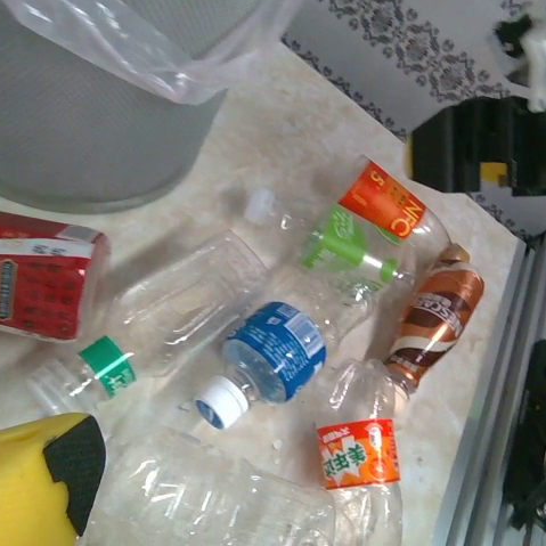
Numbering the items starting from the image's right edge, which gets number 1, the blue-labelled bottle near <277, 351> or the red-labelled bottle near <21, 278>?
the blue-labelled bottle

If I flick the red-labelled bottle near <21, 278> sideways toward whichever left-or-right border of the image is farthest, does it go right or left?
right

